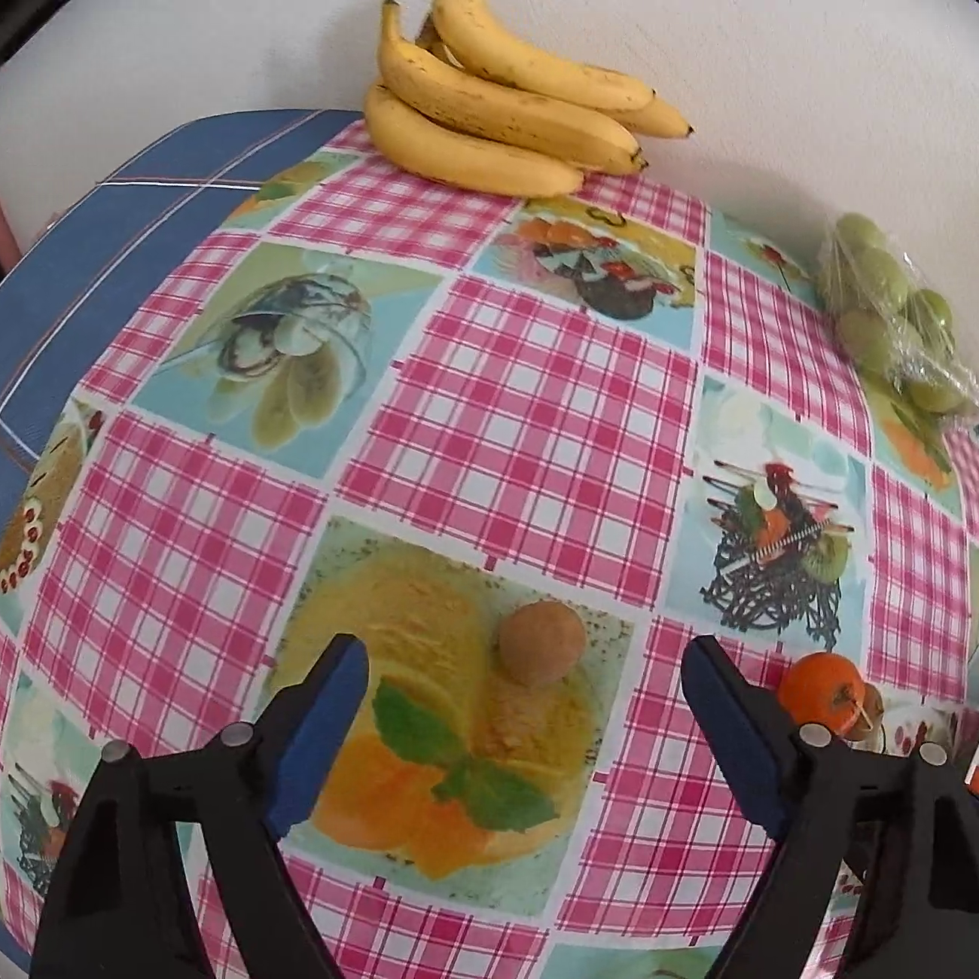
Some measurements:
Tell me how far into the scene the small brown round fruit located at (542, 637) sits, measured from the camera. A rough figure will do.
Answer: About 13 centimeters.
I'd like to know the width of the small brown round fruit located at (542, 637). A rough figure will do.
Answer: About 3 centimeters.
